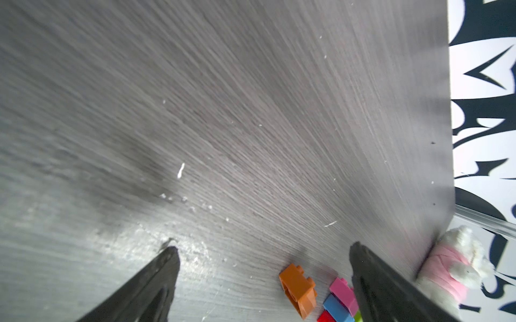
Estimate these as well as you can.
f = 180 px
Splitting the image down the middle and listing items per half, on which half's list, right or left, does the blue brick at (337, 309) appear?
Right
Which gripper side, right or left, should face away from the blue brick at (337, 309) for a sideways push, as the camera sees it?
Left
